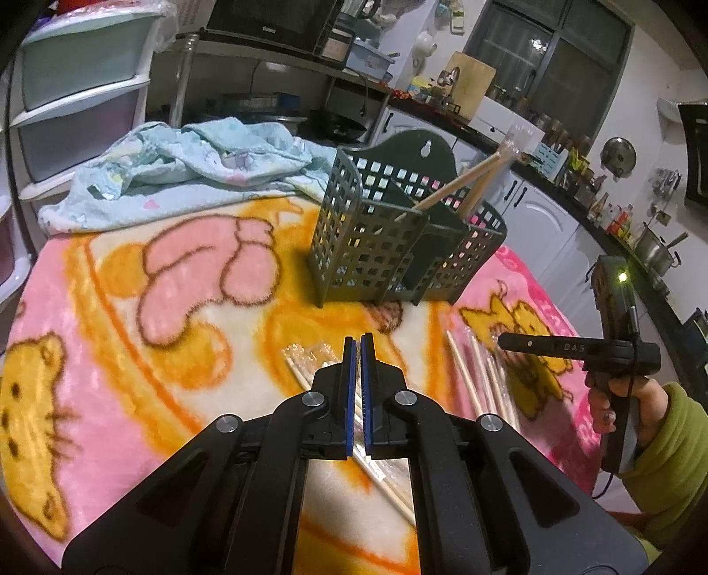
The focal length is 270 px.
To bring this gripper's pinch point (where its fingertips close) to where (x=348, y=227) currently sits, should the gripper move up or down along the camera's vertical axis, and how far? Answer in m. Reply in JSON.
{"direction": "up", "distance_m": 0.074}

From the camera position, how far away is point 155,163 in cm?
26.7

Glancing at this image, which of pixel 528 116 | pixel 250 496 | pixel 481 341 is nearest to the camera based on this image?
pixel 250 496

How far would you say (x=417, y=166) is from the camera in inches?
9.85

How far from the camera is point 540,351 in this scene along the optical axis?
0.212m

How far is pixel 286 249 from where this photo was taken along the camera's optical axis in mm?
281

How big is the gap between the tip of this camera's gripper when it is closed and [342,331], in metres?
0.100

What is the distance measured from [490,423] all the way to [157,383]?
0.186 metres

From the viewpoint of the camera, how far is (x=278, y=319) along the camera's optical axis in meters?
0.214

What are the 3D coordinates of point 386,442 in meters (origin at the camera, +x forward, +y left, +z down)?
(0.066, -0.009, 0.044)

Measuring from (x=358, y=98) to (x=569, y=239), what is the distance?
4.664 feet

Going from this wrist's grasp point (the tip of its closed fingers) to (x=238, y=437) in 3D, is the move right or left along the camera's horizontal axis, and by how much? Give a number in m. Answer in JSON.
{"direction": "left", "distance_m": 0.031}

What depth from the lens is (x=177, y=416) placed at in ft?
0.423

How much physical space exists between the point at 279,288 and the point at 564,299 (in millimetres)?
1309

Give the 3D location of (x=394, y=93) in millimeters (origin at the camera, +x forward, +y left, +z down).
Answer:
(1207, -221, -1010)

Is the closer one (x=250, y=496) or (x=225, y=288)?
(x=250, y=496)

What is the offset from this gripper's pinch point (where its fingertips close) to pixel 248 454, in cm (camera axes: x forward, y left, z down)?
(-7.0, 2.9, 1.3)

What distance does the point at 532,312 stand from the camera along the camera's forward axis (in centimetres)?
38.7

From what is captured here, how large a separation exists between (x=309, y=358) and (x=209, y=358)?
7.5 cm

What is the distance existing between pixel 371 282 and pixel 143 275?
21.0 cm

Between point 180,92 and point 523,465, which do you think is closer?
point 523,465

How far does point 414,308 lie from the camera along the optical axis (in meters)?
0.284

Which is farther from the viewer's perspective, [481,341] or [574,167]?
[574,167]

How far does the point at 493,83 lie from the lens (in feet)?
4.524

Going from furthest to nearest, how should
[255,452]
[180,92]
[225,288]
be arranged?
[180,92]
[225,288]
[255,452]

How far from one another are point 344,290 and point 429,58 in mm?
2056

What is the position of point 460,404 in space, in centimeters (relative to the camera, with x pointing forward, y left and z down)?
(21.2, -9.5, 10.9)
